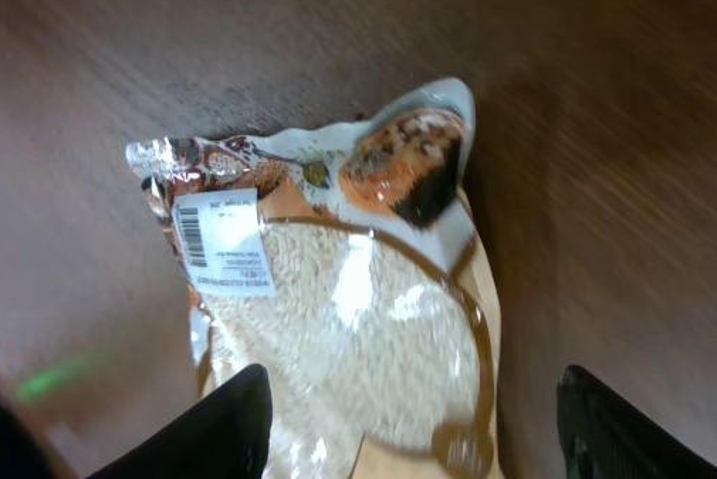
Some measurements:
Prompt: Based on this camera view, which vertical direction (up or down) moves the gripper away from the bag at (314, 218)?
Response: down

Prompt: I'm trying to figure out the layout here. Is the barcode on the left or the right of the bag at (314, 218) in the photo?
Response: left

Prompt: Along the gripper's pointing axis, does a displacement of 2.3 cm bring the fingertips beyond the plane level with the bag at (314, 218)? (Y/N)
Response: N

